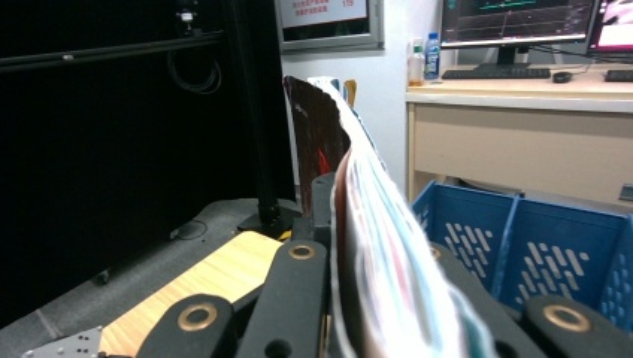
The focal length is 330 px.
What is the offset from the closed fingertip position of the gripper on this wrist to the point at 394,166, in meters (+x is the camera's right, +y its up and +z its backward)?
(0.396, 0.070, -1.546)

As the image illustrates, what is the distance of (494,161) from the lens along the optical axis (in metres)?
1.35

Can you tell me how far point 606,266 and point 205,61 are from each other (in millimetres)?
1639

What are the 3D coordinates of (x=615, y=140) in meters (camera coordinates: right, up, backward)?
(1.011, 0.128, -1.085)

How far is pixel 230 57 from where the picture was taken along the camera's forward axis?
5.070 feet

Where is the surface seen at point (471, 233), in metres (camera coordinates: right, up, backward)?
(0.175, -0.062, -0.364)

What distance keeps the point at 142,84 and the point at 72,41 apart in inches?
11.13

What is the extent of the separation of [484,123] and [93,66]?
1550 millimetres

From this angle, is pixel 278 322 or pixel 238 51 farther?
pixel 238 51

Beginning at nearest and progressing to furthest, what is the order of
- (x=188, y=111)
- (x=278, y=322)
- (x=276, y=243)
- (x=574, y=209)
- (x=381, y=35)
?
(x=278, y=322) → (x=574, y=209) → (x=276, y=243) → (x=381, y=35) → (x=188, y=111)

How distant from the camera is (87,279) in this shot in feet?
4.68

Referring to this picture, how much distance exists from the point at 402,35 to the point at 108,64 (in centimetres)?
119.8

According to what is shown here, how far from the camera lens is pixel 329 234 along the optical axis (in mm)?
84

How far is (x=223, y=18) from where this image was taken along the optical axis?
146.5 cm

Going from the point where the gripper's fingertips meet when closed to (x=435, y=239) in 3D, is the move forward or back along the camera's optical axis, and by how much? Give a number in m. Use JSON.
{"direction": "forward", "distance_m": 0.278}

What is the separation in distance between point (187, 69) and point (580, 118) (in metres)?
1.60

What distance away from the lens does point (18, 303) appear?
4.061 ft

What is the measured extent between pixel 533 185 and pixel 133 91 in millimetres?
1700

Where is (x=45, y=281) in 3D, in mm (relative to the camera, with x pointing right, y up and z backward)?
(-1084, -412, -1292)

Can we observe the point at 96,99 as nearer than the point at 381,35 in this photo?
Yes

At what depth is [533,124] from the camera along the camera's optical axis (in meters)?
1.21

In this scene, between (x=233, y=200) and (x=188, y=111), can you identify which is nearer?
(x=188, y=111)

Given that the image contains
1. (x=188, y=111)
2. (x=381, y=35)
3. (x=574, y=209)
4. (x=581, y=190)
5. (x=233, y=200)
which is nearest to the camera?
(x=574, y=209)

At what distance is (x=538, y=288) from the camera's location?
346mm

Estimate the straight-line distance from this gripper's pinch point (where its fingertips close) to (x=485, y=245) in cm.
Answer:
31.5

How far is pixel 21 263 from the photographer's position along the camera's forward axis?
1208mm

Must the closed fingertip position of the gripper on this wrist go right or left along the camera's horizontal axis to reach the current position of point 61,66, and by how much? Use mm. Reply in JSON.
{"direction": "left", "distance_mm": 875}
